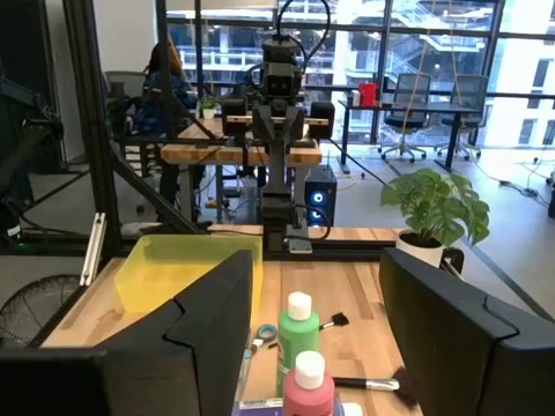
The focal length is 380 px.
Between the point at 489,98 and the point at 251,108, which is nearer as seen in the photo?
the point at 251,108

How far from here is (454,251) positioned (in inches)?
32.19

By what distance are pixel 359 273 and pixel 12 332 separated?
1.18 m

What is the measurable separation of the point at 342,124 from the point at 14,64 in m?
3.36

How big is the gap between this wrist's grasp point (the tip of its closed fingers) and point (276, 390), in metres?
0.46

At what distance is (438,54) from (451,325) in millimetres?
5300

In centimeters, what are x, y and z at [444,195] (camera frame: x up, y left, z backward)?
(2.3, -31.6, -70.0)

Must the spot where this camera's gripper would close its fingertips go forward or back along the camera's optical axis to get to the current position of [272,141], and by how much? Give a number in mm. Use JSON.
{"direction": "forward", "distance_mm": 480}

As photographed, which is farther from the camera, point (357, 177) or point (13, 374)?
point (357, 177)

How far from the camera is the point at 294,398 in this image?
1.134ft

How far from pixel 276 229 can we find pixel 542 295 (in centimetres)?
217.0

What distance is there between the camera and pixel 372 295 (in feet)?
2.39

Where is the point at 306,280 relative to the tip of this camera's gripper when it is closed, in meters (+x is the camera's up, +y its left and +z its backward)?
(-0.131, -0.048, -0.669)

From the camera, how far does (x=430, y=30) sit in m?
4.51

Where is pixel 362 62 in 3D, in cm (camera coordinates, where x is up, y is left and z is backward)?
(180.4, -106.1, -463.3)

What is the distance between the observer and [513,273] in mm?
2425

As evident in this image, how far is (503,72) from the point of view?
462.7 centimetres

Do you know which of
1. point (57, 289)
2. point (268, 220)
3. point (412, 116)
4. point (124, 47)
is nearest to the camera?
point (268, 220)

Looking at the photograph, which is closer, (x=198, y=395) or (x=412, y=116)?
(x=198, y=395)

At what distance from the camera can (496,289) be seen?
226.7 centimetres

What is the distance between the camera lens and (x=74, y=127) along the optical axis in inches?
149.28

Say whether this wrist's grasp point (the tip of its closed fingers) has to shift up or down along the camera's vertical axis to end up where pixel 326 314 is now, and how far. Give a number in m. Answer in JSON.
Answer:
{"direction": "down", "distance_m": 0.173}

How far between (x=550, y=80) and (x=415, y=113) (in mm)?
1838

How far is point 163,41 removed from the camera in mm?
1725

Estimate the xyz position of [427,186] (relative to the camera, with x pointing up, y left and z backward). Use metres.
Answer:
(0.041, -0.289, -0.715)

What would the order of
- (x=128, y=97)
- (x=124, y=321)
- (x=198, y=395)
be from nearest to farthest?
(x=198, y=395)
(x=124, y=321)
(x=128, y=97)

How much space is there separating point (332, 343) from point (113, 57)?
3.90 meters
